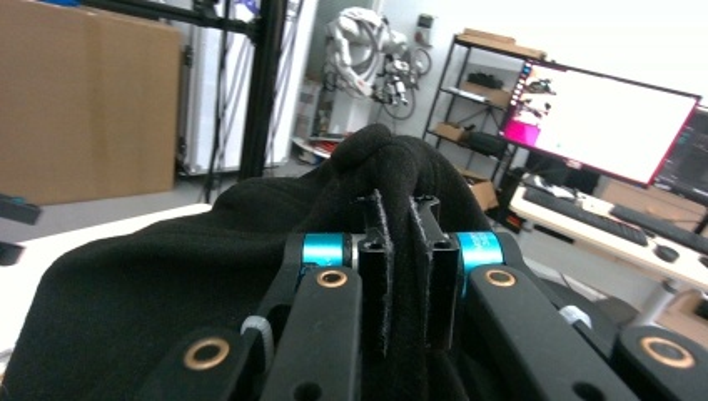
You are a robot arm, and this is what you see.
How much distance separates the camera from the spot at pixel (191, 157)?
~201.0 cm.
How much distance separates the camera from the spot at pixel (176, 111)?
~182.2 cm.
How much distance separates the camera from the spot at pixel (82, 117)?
~153.9 cm.
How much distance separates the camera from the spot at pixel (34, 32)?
~132.6 cm.
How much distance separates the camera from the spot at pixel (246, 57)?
~142.4 cm.
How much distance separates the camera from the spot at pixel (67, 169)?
~157.6 cm.
